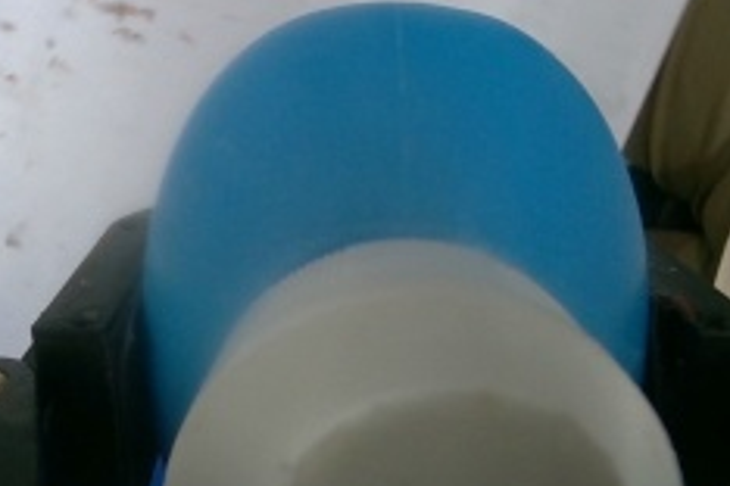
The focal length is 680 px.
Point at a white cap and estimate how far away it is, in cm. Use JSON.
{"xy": [422, 440], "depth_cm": 5.5}
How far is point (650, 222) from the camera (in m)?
0.492
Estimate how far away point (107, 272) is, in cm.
8.9
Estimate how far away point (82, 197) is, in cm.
32.7
